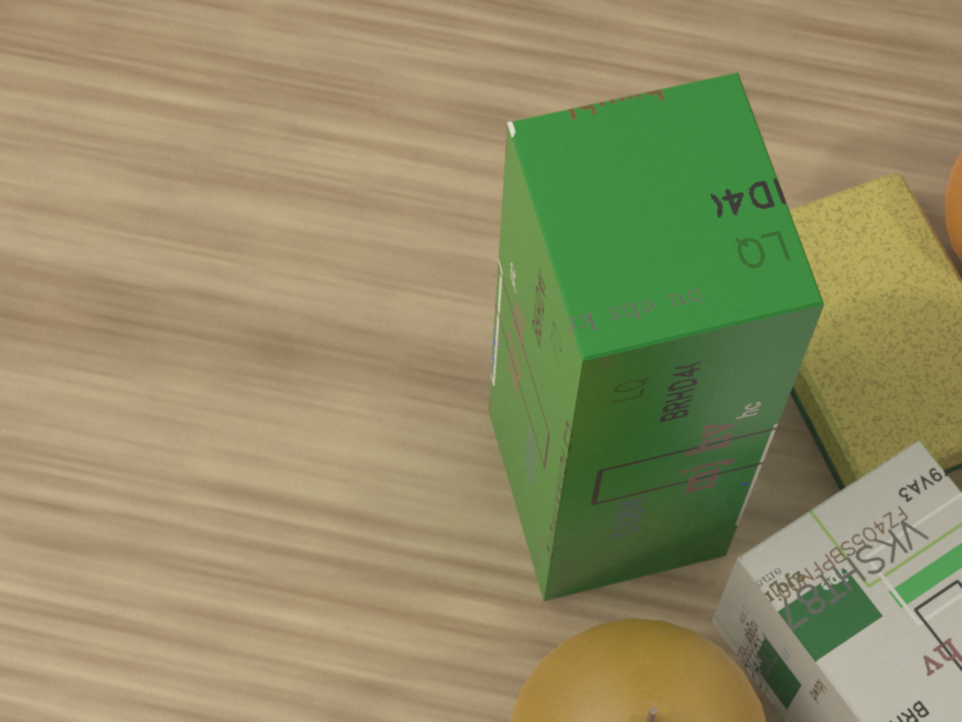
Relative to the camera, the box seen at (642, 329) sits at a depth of 543 millimeters.
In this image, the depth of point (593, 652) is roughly 644 millimeters.
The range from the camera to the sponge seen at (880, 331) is 742 millimeters.
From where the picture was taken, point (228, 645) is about 714 millimeters away.
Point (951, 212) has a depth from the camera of 749 millimeters.
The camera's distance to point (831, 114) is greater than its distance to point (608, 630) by 155 millimeters.
